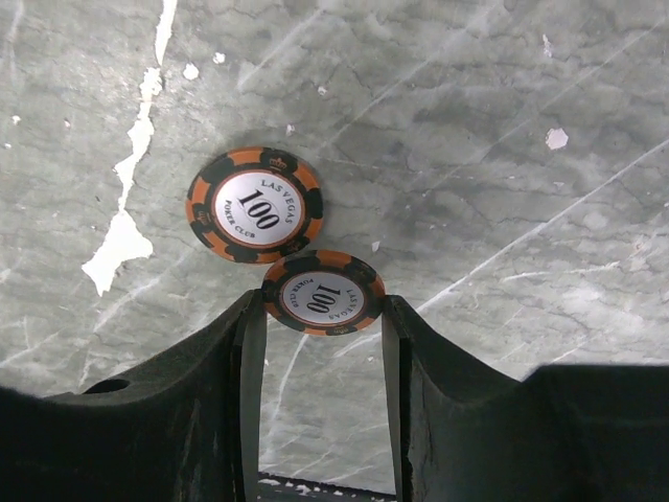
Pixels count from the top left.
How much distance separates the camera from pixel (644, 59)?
I'd estimate 128 millimetres.
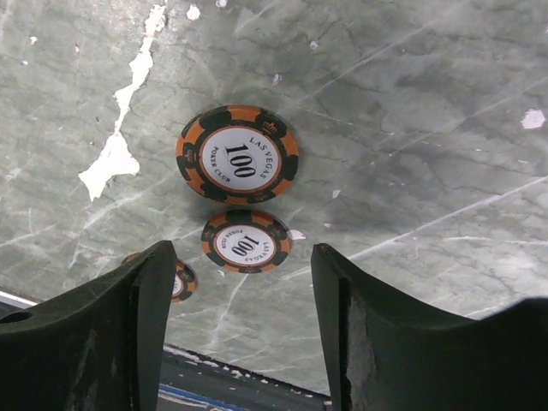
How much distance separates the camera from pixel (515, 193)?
I'd estimate 144 millimetres.
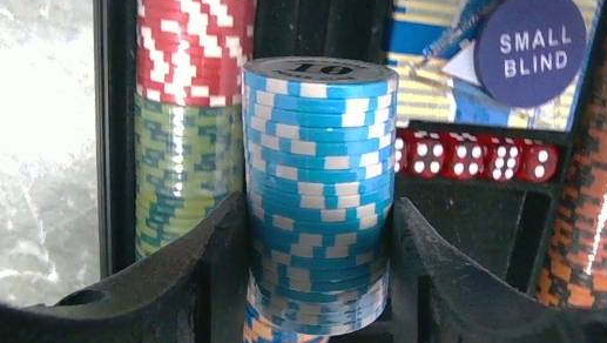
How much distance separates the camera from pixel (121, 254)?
I'd estimate 202 millimetres.
